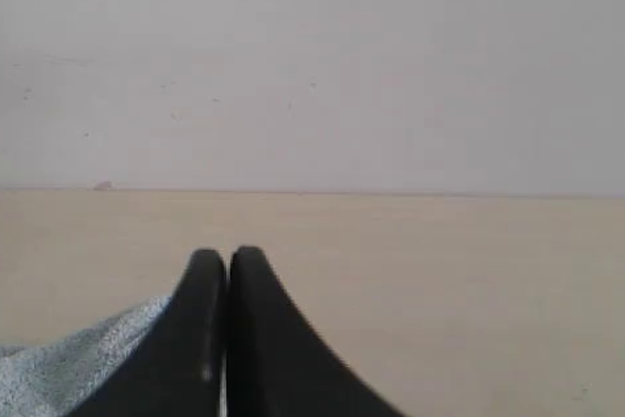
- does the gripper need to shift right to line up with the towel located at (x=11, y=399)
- no
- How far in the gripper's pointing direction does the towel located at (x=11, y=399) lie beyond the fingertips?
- It's 8.6in.
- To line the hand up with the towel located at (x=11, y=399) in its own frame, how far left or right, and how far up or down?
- It's 5.2in left and 9.1in down in the gripper's frame.
